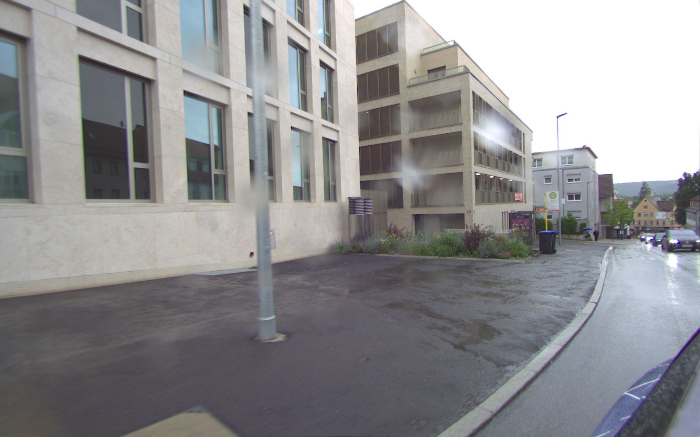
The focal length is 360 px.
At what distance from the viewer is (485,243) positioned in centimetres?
1531

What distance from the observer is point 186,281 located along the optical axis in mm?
8864

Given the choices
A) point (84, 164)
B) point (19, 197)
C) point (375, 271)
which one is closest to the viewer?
point (19, 197)

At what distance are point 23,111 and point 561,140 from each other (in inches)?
1293

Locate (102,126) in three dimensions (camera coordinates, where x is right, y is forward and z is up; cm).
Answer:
(-581, 868, 202)

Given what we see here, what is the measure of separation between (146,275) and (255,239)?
4325 mm

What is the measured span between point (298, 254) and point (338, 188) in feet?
17.7

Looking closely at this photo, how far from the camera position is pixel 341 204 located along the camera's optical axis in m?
19.6

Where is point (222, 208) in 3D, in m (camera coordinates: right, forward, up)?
(-3.96, 11.72, 0.17)

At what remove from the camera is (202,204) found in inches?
431

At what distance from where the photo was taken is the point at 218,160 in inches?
487

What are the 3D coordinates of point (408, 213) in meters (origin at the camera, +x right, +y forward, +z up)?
(5.00, 28.85, 0.03)

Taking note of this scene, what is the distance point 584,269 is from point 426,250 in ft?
19.8

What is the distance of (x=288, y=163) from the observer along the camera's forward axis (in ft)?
49.9

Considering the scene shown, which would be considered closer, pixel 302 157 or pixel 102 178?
pixel 102 178

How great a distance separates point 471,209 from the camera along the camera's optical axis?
25946 mm

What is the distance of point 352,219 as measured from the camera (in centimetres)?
1918

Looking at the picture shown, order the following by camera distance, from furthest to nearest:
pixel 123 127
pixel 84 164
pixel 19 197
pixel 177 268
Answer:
pixel 177 268, pixel 123 127, pixel 84 164, pixel 19 197

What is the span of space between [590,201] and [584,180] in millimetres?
3238

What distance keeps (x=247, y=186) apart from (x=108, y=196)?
15.3 feet

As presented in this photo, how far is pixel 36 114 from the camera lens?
7300 mm

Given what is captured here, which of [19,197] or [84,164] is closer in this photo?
[19,197]

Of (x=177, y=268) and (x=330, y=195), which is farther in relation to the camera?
(x=330, y=195)
